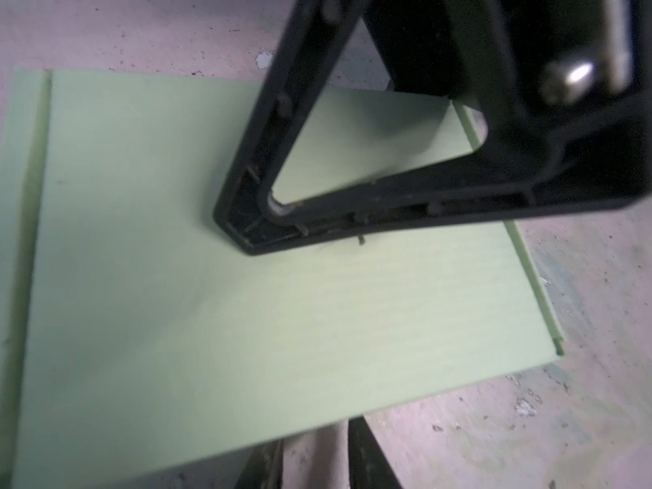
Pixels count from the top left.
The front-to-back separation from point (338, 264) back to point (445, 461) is 2.5 centimetres.
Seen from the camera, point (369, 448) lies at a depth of 7.4 centimetres.
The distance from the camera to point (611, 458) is 12.7 centimetres.
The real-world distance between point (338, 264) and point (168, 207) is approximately 5.0 centimetres.
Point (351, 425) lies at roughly 8.3 centimetres from the camera.
